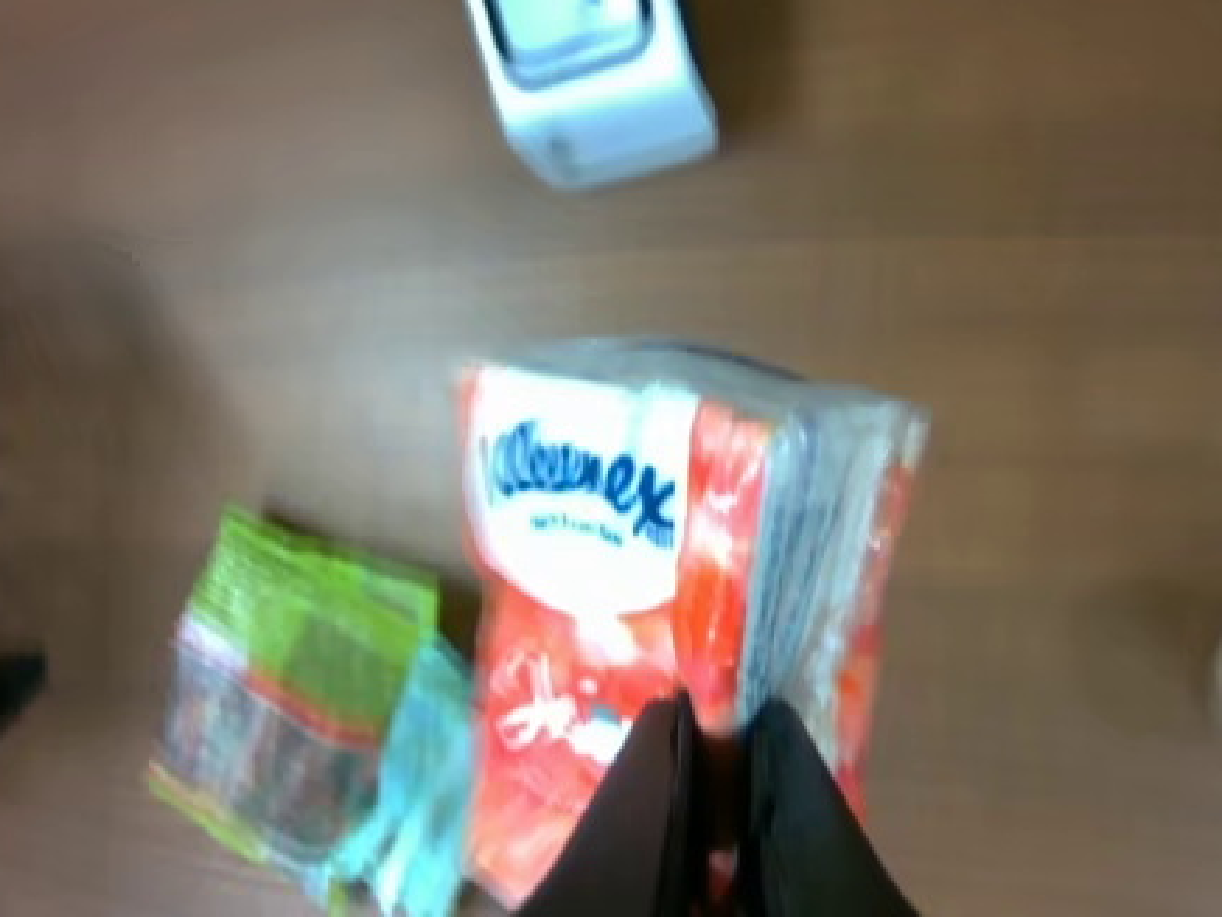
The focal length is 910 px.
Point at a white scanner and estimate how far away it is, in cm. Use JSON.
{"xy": [603, 105], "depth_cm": 38.7}
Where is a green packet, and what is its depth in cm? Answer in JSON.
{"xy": [312, 618], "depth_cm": 44.0}
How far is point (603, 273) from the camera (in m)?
0.443
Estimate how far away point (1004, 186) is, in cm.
39.5
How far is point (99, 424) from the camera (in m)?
0.523
